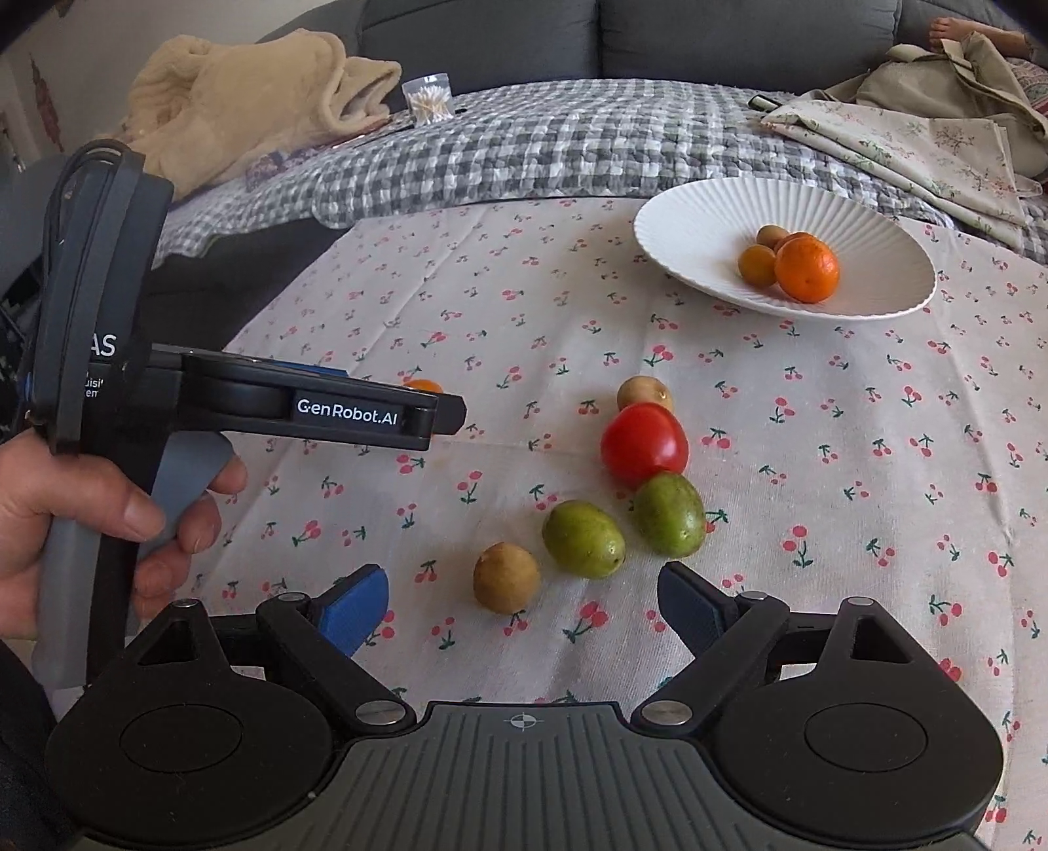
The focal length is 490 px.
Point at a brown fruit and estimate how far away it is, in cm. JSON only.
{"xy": [506, 578], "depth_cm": 18.0}
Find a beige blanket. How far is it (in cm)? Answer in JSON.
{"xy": [249, 112], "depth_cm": 80.5}
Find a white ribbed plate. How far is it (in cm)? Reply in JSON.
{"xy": [688, 226], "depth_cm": 31.8}
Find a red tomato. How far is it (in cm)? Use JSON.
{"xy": [644, 444], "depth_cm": 19.9}
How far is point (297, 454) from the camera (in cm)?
27.9
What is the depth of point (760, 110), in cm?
48.3
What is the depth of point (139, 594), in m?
0.13
